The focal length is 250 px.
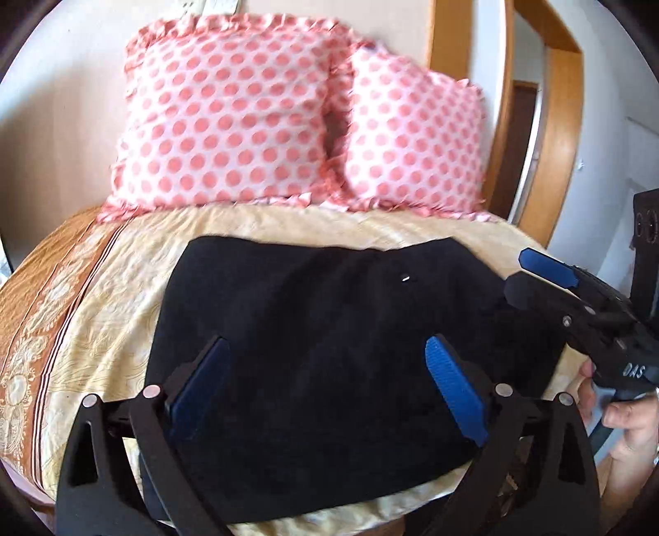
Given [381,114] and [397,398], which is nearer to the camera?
[397,398]

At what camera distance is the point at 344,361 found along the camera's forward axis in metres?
0.179

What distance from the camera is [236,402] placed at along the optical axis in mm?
141

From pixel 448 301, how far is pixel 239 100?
0.463 metres

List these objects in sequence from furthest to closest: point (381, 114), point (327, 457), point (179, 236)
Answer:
point (381, 114), point (179, 236), point (327, 457)

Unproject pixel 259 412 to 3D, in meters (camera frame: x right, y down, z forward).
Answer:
(-0.044, 0.090, 0.138)

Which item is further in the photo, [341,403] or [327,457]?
[341,403]

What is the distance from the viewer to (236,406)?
0.138 metres

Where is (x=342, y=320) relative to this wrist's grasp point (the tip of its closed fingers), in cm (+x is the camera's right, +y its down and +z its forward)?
(1.2, 0.7, 7.4)

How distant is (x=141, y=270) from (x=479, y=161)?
2.405 feet

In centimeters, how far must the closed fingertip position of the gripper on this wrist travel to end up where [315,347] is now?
6.2

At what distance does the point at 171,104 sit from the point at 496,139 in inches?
39.15

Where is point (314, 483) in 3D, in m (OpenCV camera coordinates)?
(-0.008, 0.117, 0.102)

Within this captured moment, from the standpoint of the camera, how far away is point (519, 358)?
0.178m

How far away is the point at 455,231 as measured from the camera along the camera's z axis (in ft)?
1.537

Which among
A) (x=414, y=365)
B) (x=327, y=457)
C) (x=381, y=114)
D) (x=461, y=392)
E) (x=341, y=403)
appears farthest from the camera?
(x=381, y=114)

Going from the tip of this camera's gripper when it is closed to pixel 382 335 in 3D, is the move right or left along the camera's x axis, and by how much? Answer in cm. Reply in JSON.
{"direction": "right", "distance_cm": 4.3}

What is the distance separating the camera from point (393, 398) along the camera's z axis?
0.157m

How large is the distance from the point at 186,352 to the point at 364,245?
0.274 m

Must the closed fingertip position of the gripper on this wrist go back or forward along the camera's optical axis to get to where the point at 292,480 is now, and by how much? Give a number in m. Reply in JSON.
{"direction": "back", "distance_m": 0.029}

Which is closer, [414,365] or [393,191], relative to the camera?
[414,365]

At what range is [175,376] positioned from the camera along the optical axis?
74 millimetres

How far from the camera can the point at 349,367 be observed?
0.576 feet

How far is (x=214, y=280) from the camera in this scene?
8.46 inches

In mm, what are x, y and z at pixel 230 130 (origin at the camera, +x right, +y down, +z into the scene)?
(-178, -251, 380)

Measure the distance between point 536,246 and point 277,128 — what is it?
688 mm

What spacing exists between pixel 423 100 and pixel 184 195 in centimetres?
52.6
